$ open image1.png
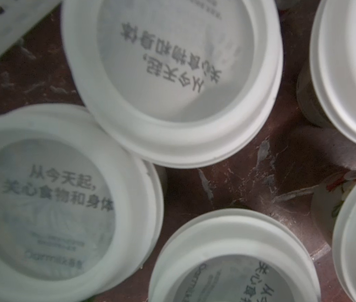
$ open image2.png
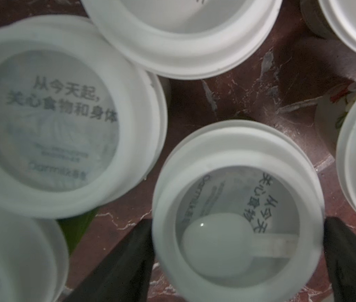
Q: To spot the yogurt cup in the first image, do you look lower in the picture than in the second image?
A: yes
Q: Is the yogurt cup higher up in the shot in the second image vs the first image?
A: yes
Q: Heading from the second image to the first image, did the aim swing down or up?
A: up
